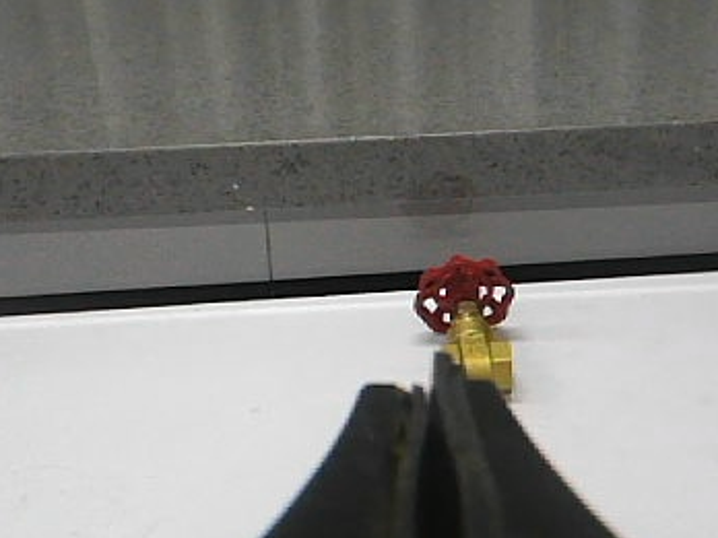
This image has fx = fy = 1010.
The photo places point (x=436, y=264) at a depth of 0.599 m.
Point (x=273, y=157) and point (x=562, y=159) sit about 0.160 m from each other.
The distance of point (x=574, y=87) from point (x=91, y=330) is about 0.318 m.
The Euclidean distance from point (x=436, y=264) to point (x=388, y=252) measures 0.030 m.
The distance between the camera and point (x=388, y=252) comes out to 0.593 m.
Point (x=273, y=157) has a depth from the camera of 0.555 m.
